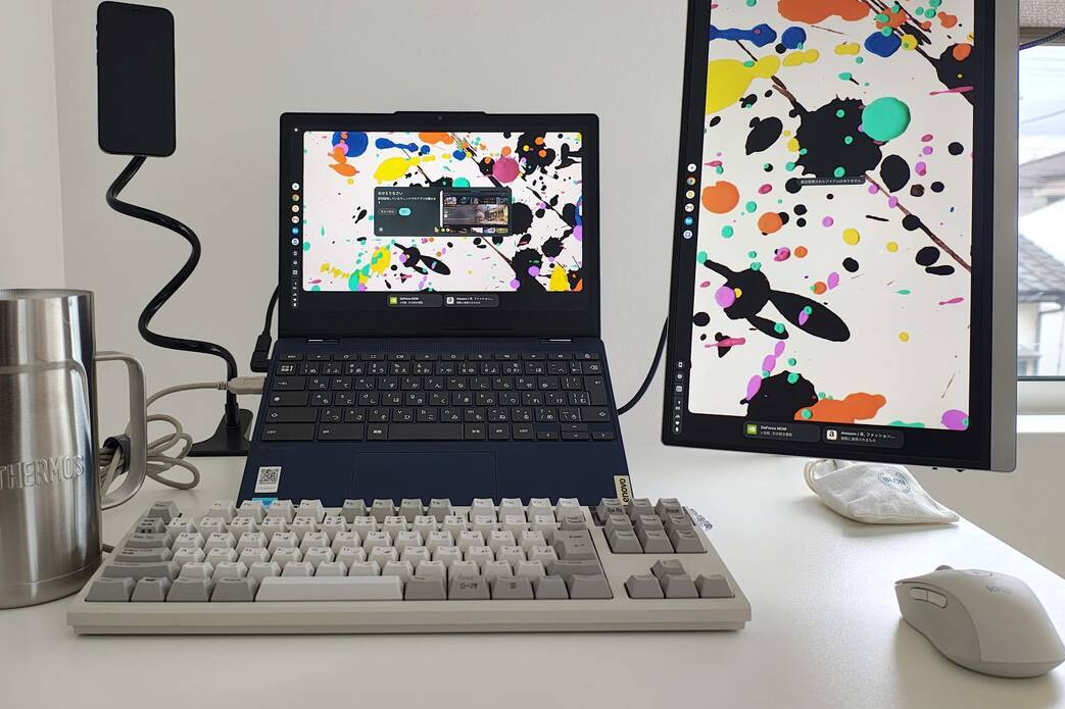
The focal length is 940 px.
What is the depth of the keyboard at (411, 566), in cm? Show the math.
Edge pixels: (74, 602), (748, 602)
Actual size ≈ 40.6 cm
Apparent size = 748 − 74 = 674 px
Depth = focal length × actual size ÷ apparent size = 940 × 40.6 ÷ 674 = 56.6 cm
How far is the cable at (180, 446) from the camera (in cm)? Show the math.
Edge pixels: (103, 492), (262, 376)
Actual size ≈ 16.2 cm
Apparent size = √((262 − 103)² + (492 − 376)²) = 197 px
Depth = focal length × actual size ÷ apparent size = 940 × 16.2 ÷ 197 = 77.3 cm
